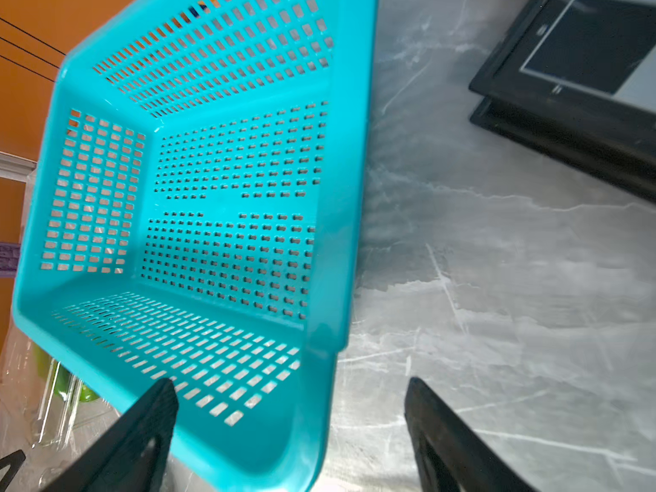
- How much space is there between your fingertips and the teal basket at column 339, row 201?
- 6.5 cm
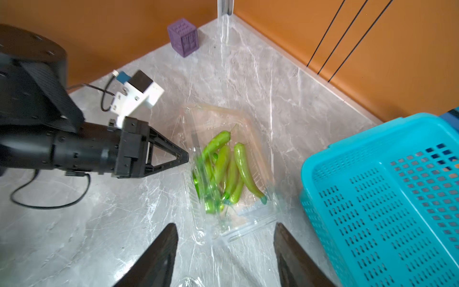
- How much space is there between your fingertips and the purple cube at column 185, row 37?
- 44.5 cm
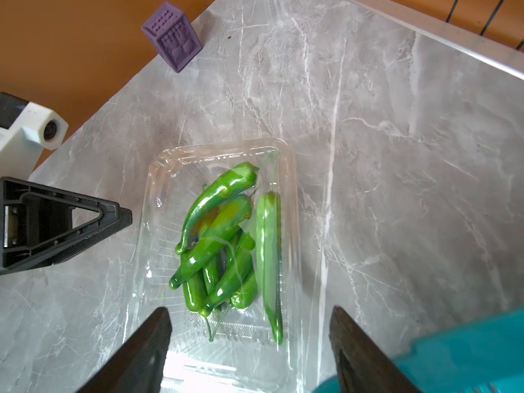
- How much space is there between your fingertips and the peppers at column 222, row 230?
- 10.5 cm
